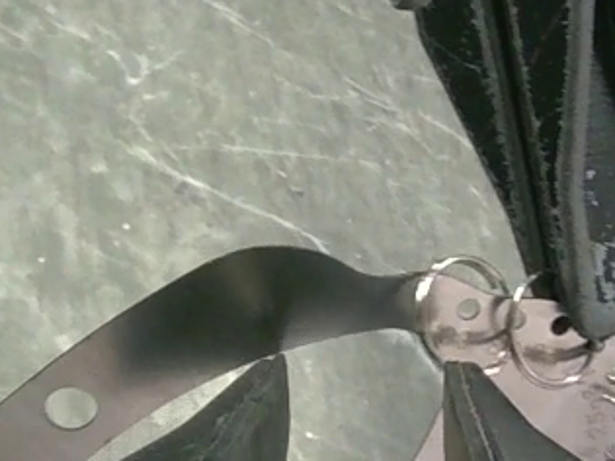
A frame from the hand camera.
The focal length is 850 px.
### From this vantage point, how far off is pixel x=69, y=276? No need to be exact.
Approx. 393 mm

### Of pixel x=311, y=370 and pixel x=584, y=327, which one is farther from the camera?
Pixel x=311, y=370

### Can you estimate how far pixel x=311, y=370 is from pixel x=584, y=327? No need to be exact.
Approx. 272 mm

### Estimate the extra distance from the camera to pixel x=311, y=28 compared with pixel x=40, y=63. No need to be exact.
Approx. 107 mm

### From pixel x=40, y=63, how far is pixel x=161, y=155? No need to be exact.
Approx. 75 mm

